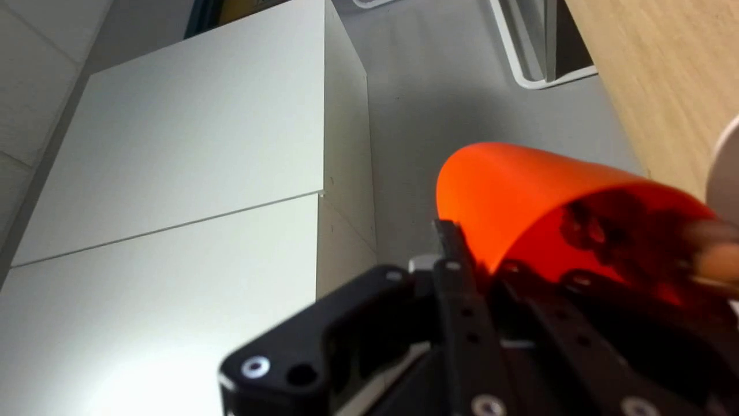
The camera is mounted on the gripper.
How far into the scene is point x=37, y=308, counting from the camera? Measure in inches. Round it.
About 36 inches.

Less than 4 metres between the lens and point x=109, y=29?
Yes

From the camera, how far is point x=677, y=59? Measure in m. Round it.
About 0.38 metres from the camera.

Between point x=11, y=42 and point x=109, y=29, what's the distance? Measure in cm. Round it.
About 38 centimetres.

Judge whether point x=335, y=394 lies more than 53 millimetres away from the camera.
Yes

